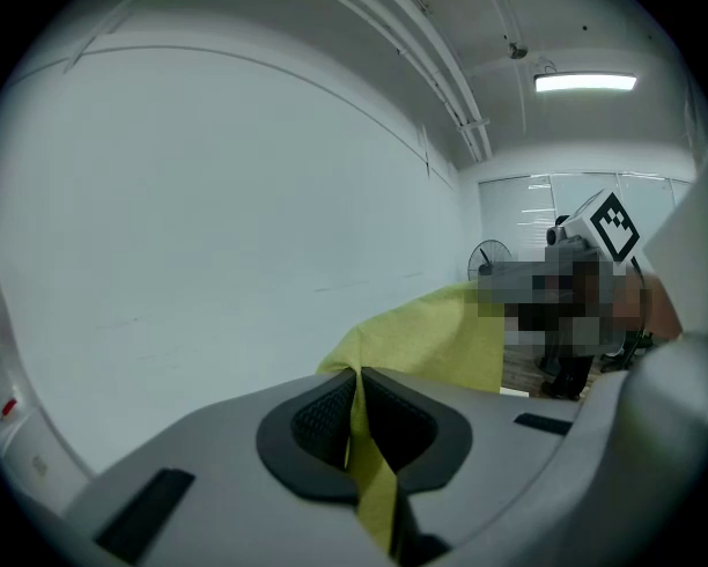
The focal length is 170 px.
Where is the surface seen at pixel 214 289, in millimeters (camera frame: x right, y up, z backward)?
(-425, -18, -448)

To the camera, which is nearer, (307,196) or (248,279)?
(248,279)

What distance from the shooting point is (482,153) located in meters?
1.751

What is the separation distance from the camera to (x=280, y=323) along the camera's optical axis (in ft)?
1.970

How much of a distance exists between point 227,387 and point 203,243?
47.2 cm

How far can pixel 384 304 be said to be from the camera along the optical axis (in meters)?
1.011

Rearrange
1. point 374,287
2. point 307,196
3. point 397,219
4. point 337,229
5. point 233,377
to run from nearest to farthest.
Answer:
point 233,377, point 307,196, point 337,229, point 374,287, point 397,219

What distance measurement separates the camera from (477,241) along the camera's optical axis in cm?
210.8

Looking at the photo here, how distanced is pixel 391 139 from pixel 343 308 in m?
1.221

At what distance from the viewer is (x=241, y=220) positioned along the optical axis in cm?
49.4

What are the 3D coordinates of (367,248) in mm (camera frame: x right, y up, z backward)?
(70, 185, -902)

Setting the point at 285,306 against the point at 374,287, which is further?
the point at 374,287

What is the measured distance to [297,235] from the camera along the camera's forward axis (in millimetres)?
640

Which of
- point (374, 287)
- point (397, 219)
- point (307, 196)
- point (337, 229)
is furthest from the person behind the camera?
point (397, 219)

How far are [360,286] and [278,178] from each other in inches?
23.57

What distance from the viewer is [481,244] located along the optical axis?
179.6 cm

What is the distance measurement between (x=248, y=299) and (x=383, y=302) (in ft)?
2.343

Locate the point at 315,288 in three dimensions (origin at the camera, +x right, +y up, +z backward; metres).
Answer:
(-0.158, -0.021, -0.702)

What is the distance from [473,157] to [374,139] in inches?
78.15

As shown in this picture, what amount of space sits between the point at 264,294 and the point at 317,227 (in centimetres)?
34.2

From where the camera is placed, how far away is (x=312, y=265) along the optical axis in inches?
27.16

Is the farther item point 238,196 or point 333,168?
point 333,168

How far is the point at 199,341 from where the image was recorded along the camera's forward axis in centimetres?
41.2
